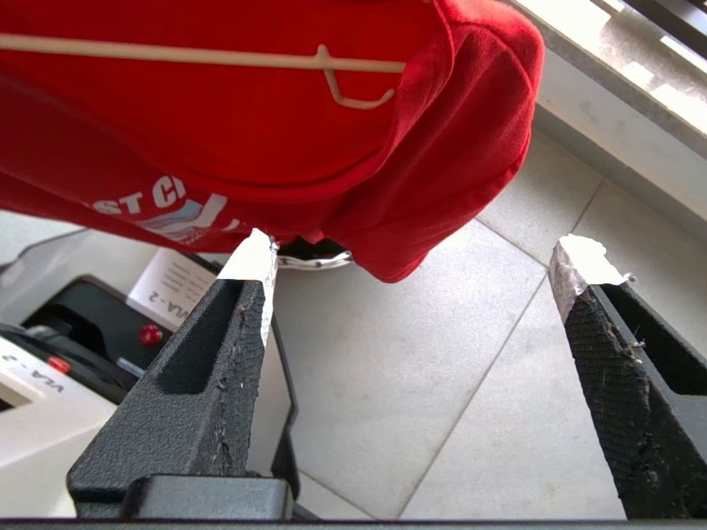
Of the pair the spot at (71, 318) and the spot at (538, 309), the one farther out is the spot at (538, 309).
Of the spot at (314, 295) and the spot at (43, 397), nearest the camera position is the spot at (43, 397).
From the spot at (538, 309) to the spot at (43, 397) it is 0.753m.
Looking through the camera, the spot at (96, 407) is about 0.422m away.
The depth of the spot at (579, 500) is 0.834m.
From the lens, the spot at (617, 132) is about 0.770m away.
